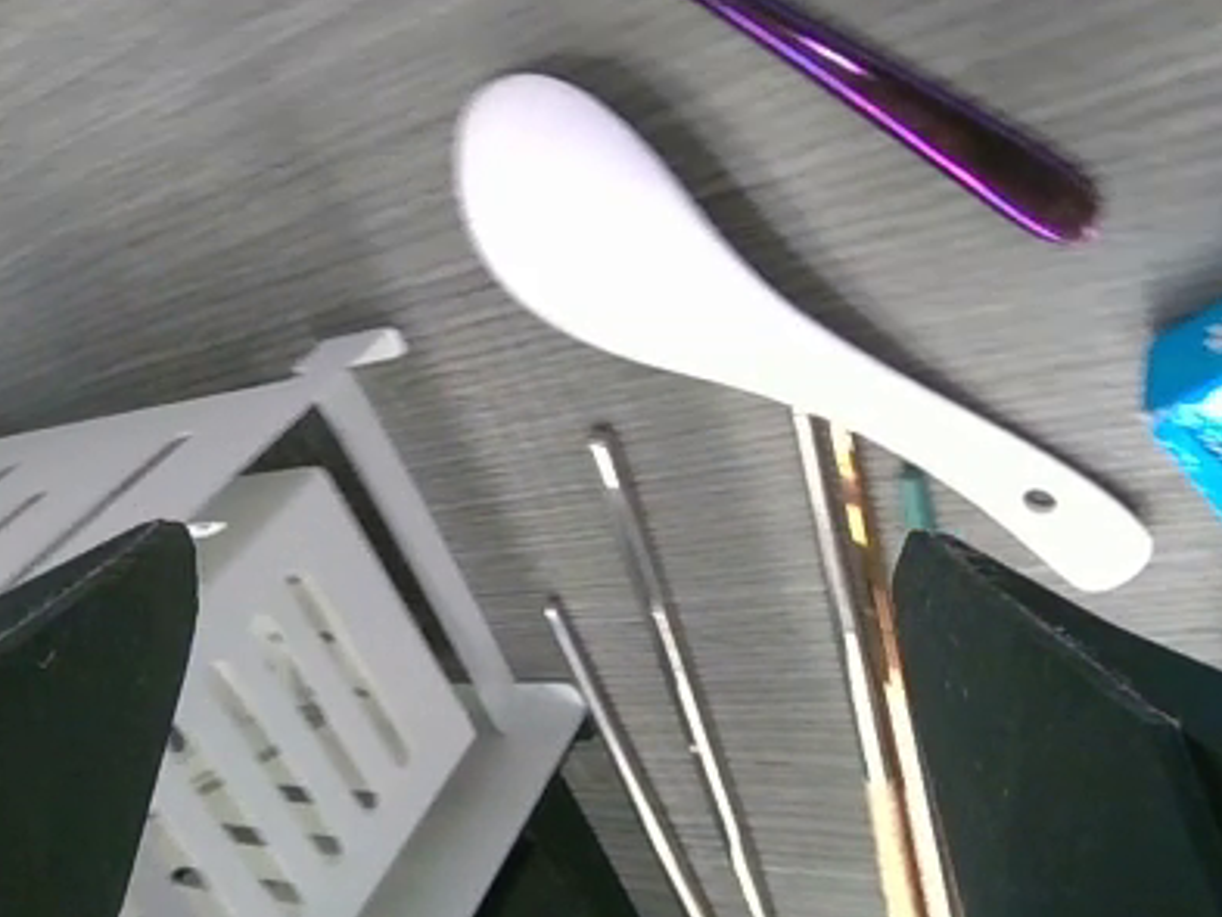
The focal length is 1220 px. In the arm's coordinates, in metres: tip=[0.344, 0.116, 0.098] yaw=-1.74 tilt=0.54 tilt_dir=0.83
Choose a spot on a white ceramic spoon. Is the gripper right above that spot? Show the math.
White ceramic spoon: pixel (589, 231)
Where the gripper would land: (733, 307)
Gap right in the picture ≈ -0.025 m
Gap up in the picture ≈ 0.010 m
Picture right, in the arm's axes = (cos(yaw), sin(yaw)) = (cos(-1.74), sin(-1.74)) = (-0.168, -0.986)
Picture up, in the arm's axes = (-sin(yaw), cos(yaw)) = (0.986, -0.168)
Move = gap right × picture right + gap up × picture up = -0.025 × (-0.168, -0.986) + 0.010 × (0.986, -0.168) = (0.014, 0.023) m
Goal = tip + move = (0.344, 0.116) + (0.014, 0.023) = (0.358, 0.139) m
Length of the move = √(0.014² + 0.023²) = 0.027 m
Lined up (within 0.02 m)? 0.027 ≥ 0.02, so no
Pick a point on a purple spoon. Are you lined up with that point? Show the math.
Purple spoon: pixel (862, 79)
Where the gripper would land: (733, 307)
Gap right in the picture ≈ 0.014 m
Gap up in the picture ≈ 0.038 m
Picture right, in the arm's axes = (cos(yaw), sin(yaw)) = (cos(-1.74), sin(-1.74)) = (-0.168, -0.986)
Picture up, in the arm's axes = (-sin(yaw), cos(yaw)) = (0.986, -0.168)
Move = gap right × picture right + gap up × picture up = 0.014 × (-0.168, -0.986) + 0.038 × (0.986, -0.168) = (0.035, -0.020) m
Goal = tip + move = (0.344, 0.116) + (0.035, -0.020) = (0.379, 0.096) m
Length of the move = √(0.035² + (-0.020)²) = 0.040 m
Lined up (within 0.02 m)? 0.040 ≥ 0.02, so no
